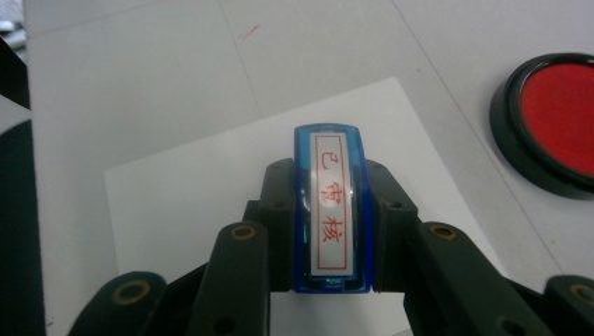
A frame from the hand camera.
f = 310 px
Question: The point at 332,20: how much farther than the point at 360,303? Reply in plain English.
Answer: From the camera, the point at 332,20 is more distant than the point at 360,303 by 1.9 inches.

Question: checking depth order, the point at 69,280 or the point at 310,279 nearer the camera? Reply in plain English.
Answer: When the point at 69,280 and the point at 310,279 are compared by distance to the camera, the closer is the point at 310,279.

Question: Work out how far the point at 97,80 is from the camera's viewpoint. Reply in plain English.
Answer: The point at 97,80 has a depth from the camera of 6.2 inches.

Question: depth from camera for the point at 470,65
Reply in plain English.
Answer: Measured from the camera, the point at 470,65 is 6.1 inches away.

Question: depth of the point at 439,102
Reply in plain English.
Answer: Relative to the camera, the point at 439,102 sits at a depth of 5.9 inches.

